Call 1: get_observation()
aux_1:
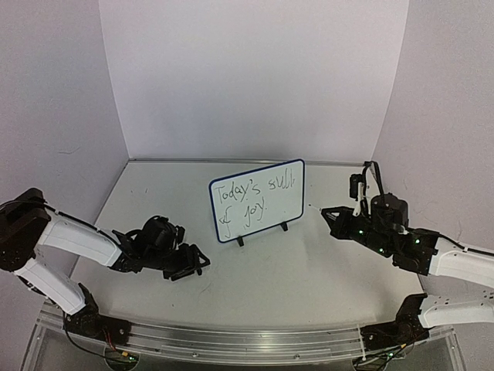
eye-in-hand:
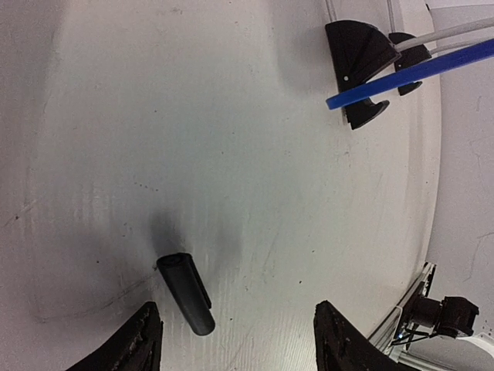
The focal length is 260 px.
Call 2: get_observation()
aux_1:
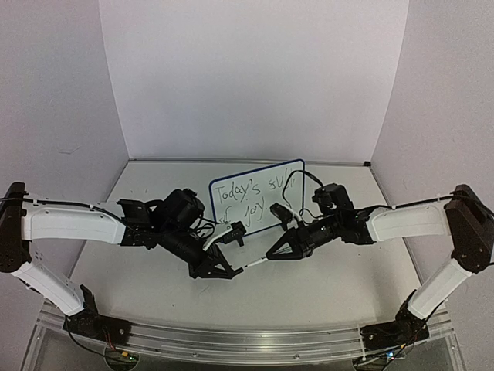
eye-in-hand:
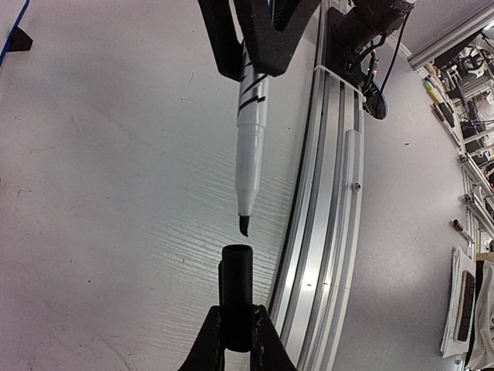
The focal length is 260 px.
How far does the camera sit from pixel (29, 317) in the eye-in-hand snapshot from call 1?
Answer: 6.3 cm
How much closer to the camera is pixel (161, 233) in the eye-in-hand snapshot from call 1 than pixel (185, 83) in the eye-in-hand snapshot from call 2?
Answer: 16.8 cm
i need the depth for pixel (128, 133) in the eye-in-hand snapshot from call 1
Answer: 8.4 cm
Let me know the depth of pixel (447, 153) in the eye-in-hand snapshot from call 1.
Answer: 54.6 cm
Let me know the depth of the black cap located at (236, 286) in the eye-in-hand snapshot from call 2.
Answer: 8.7 cm
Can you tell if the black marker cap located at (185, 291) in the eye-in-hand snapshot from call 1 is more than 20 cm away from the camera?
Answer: no
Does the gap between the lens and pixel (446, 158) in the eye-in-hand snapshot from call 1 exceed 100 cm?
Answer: no
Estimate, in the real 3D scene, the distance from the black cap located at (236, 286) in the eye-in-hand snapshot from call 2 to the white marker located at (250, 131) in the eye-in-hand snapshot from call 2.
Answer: 5.3 cm
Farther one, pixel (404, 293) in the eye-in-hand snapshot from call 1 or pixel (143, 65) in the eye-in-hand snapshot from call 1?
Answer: pixel (404, 293) in the eye-in-hand snapshot from call 1
